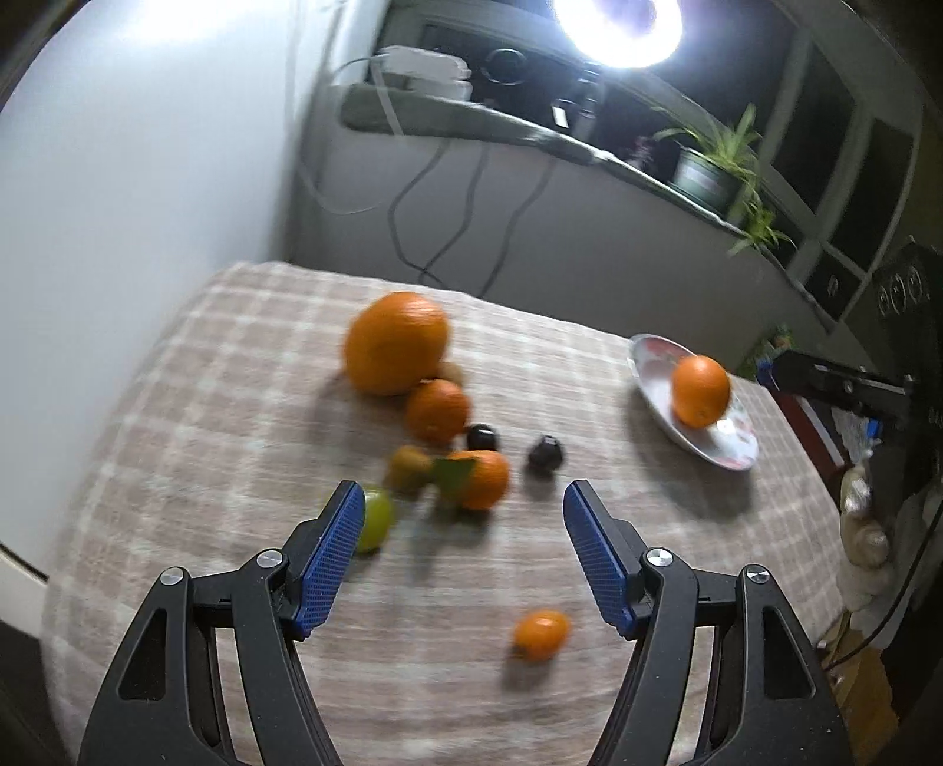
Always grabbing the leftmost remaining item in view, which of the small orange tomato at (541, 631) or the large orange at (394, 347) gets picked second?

the small orange tomato

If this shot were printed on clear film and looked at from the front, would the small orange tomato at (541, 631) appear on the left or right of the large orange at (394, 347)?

right

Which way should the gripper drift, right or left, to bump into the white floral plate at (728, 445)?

right

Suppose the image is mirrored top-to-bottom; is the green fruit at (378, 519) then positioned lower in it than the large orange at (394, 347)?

no

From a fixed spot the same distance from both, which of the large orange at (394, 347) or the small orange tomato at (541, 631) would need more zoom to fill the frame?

the small orange tomato

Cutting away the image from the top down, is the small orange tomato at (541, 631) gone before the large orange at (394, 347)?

no

